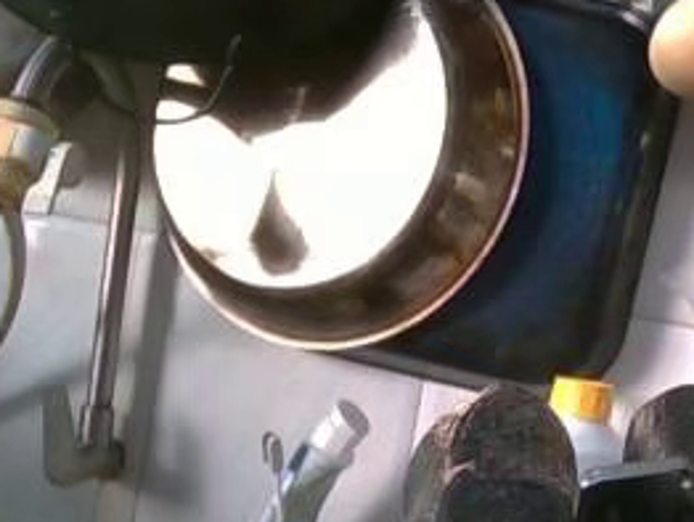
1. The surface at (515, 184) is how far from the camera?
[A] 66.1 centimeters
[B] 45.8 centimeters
A
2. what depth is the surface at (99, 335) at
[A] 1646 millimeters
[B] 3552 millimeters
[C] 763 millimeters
C
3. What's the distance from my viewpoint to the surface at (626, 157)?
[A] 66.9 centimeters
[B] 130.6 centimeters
A
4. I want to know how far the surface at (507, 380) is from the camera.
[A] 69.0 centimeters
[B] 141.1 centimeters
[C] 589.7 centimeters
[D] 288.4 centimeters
A
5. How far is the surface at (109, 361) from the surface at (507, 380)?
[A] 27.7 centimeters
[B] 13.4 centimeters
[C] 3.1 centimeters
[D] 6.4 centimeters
A
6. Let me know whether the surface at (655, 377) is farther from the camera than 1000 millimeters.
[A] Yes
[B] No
B
